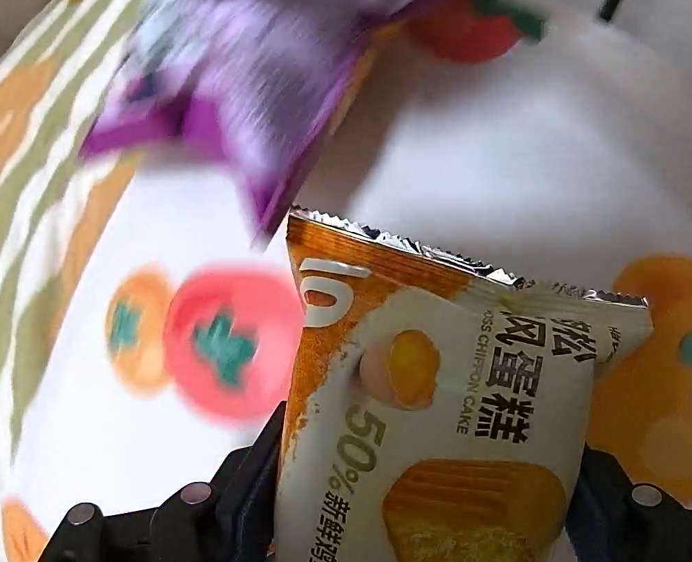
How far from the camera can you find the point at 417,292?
8.6 centimetres

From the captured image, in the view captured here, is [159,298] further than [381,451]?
Yes

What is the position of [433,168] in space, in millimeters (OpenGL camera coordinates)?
(29, 39, -143)

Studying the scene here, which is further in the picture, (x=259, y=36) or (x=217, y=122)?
(x=217, y=122)

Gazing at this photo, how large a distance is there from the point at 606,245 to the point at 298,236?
10.0 centimetres

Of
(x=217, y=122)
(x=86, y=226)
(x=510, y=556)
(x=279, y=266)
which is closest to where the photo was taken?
(x=510, y=556)

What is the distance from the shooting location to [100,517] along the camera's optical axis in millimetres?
69

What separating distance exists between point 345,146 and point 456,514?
4.98 inches

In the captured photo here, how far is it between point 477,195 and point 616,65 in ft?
0.217

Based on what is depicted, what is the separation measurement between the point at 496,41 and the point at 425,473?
0.500 feet

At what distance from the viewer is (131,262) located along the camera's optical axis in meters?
0.166

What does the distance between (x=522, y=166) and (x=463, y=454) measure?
10.4 cm

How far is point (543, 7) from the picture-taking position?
11.2 centimetres

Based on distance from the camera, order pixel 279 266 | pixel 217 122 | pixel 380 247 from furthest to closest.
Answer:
pixel 279 266, pixel 217 122, pixel 380 247

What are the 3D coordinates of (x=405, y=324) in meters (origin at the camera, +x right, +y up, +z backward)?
(0.012, -0.009, -0.084)

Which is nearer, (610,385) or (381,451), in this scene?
(381,451)

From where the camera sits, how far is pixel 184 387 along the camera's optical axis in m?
0.146

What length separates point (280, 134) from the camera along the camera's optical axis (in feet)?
0.340

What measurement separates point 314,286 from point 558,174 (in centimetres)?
9.6

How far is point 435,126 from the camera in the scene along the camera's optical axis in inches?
5.75

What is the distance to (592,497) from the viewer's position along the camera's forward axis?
0.223ft

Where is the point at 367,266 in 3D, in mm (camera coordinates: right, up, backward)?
(5, 3, -92)

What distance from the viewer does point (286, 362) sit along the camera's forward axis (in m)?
0.139
